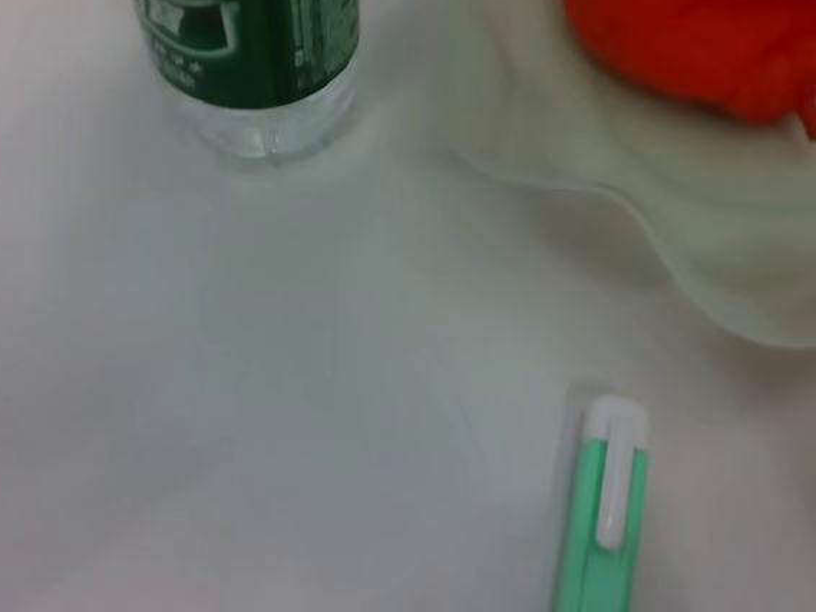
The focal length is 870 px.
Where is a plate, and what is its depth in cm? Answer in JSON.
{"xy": [587, 141], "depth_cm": 25.8}
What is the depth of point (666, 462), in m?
0.215
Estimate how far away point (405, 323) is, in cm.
23.2
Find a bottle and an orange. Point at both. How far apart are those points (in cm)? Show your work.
Bottle: at (248, 26), depth ≈ 20.4 cm
Orange: at (701, 9), depth ≈ 23.3 cm
Difference in the image plane ≈ 11.7 cm
Depth difference = 23.3 - 20.4 = 2.9 cm
Total distance = sqrt(difference in the image plane^2 + depth difference^2) = sqrt(11.7^2 + 2.9^2) = 12.1 cm
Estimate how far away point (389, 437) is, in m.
0.218
